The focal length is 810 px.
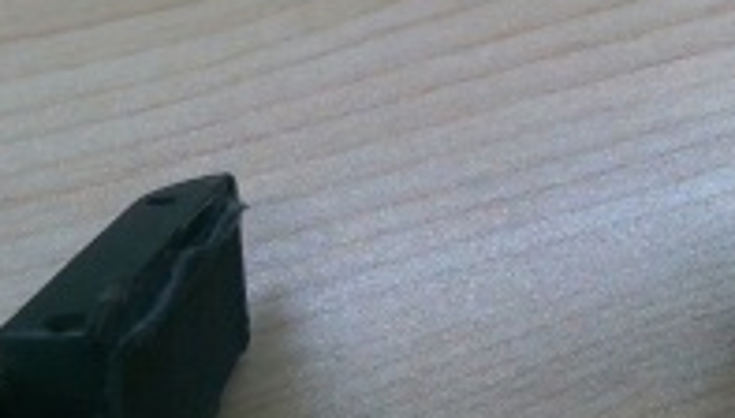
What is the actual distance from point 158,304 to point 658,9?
9.7 cm

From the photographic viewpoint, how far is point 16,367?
0.066m

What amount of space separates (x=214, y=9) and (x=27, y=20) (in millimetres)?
31

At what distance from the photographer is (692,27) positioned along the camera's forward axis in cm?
12.8

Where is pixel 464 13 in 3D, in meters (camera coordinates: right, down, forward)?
(0.016, -0.033, 0.133)

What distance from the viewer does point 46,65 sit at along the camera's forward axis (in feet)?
0.440

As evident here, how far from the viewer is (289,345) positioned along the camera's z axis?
112 millimetres

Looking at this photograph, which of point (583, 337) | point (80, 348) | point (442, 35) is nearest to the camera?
point (80, 348)

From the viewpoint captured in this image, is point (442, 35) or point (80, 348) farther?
point (442, 35)

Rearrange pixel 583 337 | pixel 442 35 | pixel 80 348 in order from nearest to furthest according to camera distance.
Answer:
pixel 80 348, pixel 583 337, pixel 442 35

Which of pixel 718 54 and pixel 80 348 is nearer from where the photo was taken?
pixel 80 348

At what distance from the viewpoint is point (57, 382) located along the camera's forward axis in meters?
0.066

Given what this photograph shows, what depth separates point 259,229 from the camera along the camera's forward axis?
11.9cm

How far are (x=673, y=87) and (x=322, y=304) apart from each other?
0.064 meters

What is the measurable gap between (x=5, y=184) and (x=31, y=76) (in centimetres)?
1.9

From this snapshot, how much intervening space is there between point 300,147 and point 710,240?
62 millimetres

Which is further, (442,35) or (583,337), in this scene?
(442,35)

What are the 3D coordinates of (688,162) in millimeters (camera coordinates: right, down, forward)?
(49, -7, 118)

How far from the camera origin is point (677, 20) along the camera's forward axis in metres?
0.129

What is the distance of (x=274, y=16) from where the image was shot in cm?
13.5

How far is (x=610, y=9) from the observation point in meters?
0.131

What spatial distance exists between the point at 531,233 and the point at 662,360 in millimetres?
25

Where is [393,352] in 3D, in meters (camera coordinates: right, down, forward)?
(0.004, 0.019, 0.110)
